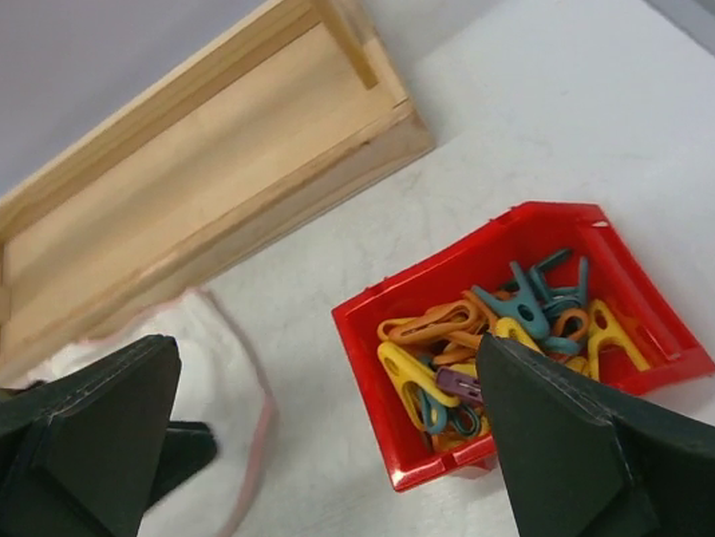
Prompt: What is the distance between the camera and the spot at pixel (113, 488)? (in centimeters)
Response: 10.5 cm

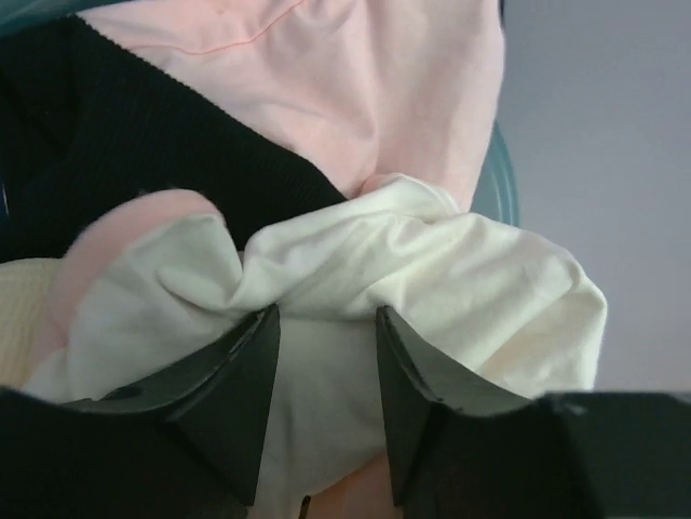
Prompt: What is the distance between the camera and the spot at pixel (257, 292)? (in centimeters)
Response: 11.7 cm

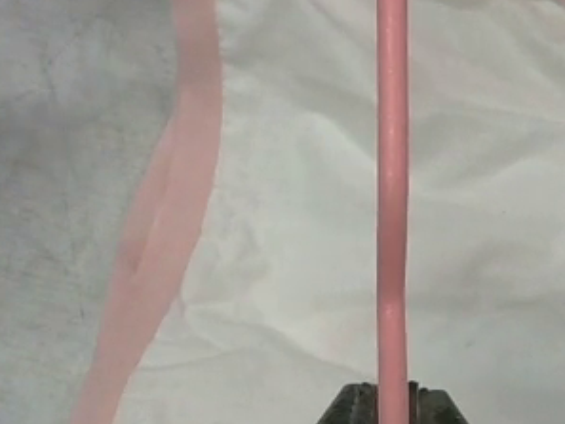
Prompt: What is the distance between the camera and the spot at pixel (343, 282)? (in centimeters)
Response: 25.9 cm

